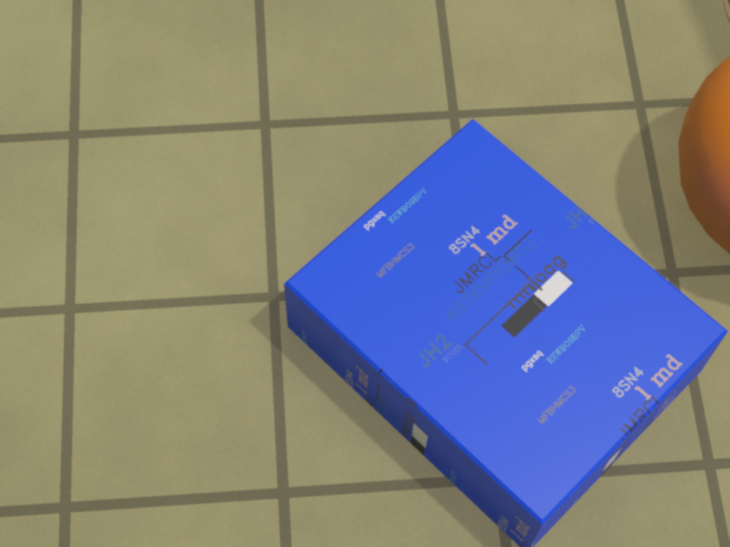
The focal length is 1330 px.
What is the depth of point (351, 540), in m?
0.331
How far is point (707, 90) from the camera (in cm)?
33.9
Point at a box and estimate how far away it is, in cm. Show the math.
Pixel: (499, 330)
Edge pixels: (375, 203), (629, 444)
Apparent size = sqrt((629 - 375)^2 + (444 - 203)^2) = 350 px
Actual size ≈ 8.7 cm
Distance = focal length * actual size / apparent size = 1330 * 8.7 / 350 = 33.1 cm
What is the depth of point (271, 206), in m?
0.371
